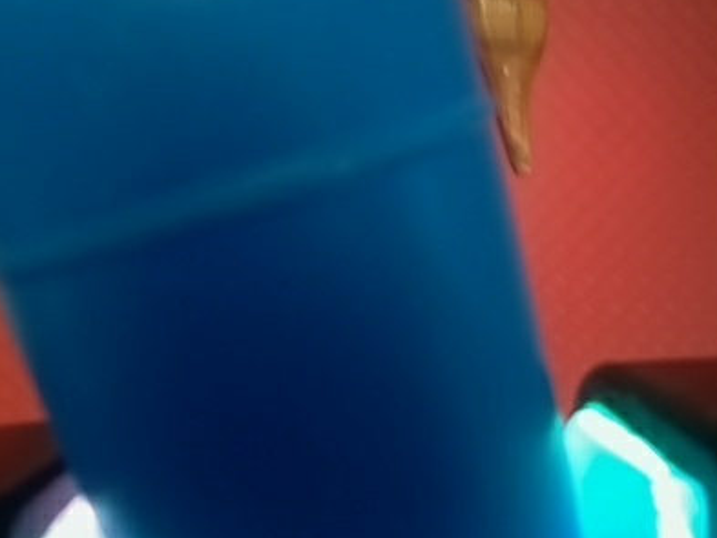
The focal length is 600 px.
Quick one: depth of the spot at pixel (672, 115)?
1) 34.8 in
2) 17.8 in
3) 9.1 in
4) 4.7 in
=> 3
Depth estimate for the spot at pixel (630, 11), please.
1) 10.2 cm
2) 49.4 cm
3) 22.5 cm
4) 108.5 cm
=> 3
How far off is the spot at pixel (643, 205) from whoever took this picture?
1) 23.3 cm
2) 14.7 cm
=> 1
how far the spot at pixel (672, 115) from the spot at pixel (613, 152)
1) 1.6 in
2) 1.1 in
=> 2
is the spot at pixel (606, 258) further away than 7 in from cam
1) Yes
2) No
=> 1
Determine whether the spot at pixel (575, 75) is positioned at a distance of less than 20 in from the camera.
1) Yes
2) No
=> 1
